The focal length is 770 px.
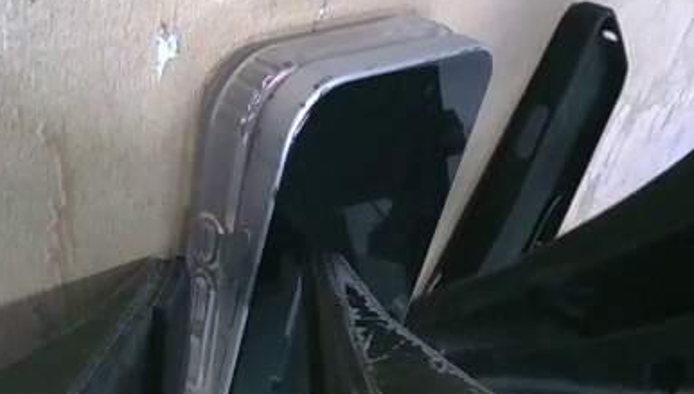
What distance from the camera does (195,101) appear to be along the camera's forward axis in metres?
0.14

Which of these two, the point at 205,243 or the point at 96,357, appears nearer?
the point at 96,357

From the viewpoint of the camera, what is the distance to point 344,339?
0.10 m

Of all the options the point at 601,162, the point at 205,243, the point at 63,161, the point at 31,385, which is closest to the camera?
the point at 31,385

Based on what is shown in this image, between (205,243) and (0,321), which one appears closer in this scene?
(0,321)

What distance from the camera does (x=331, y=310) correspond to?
11.4 centimetres

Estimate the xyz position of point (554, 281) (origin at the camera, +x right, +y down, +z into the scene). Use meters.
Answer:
(0.054, 0.022, 0.207)

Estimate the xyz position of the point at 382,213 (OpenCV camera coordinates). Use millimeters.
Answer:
(8, 3, 175)

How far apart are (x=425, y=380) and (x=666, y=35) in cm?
37.0

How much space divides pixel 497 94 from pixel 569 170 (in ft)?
0.26

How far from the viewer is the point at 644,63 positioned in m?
0.39

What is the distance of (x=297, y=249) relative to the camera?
0.511 feet

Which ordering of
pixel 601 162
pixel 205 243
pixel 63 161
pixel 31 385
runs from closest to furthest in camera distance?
pixel 31 385 → pixel 63 161 → pixel 205 243 → pixel 601 162

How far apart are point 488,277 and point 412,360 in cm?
12.8

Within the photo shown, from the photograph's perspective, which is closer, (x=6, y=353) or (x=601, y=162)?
(x=6, y=353)

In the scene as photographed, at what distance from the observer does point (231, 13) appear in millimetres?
134

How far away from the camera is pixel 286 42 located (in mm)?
149

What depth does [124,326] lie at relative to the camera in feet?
0.34

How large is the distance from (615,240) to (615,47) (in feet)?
0.43

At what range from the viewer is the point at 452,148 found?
18.5 cm

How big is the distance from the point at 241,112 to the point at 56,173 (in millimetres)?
35

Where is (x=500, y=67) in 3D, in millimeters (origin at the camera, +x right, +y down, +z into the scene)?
(48, -41, 244)

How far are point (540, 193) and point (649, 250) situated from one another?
0.333 ft
